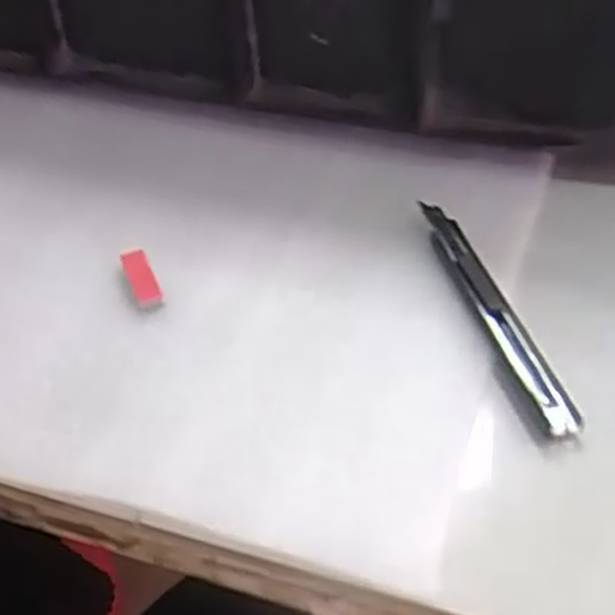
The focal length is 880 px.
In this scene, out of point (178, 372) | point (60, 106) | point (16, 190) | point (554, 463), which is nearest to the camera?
point (554, 463)

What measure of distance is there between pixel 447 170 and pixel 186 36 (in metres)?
0.166

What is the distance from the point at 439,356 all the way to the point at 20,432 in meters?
0.170

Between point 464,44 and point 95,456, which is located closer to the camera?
point 95,456

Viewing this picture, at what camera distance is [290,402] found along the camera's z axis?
13.66 inches

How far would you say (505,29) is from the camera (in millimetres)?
430

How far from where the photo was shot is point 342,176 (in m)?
0.462

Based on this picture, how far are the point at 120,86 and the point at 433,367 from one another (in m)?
0.287

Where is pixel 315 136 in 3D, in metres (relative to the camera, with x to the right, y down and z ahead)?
(0.005, -0.095, 0.487)

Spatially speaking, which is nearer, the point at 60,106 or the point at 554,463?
the point at 554,463

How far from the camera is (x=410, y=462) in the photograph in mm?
327

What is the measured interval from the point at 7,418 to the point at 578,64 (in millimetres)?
314

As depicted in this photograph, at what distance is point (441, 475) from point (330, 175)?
0.638 ft

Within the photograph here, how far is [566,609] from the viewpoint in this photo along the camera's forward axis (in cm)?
28.6

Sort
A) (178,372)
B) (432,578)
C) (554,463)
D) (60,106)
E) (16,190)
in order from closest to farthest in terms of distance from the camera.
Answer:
(432,578)
(554,463)
(178,372)
(16,190)
(60,106)

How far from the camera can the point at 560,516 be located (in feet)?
1.021

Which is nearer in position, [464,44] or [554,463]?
[554,463]

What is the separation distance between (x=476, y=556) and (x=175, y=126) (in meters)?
0.312

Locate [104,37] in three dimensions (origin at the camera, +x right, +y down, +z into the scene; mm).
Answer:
(-122, -162, 514)

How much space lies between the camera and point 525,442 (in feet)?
1.101

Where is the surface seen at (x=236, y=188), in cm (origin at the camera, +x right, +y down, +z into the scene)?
(-3.8, -6.4, 46.9)

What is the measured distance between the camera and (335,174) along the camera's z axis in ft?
1.525

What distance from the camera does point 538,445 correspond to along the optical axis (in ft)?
1.100
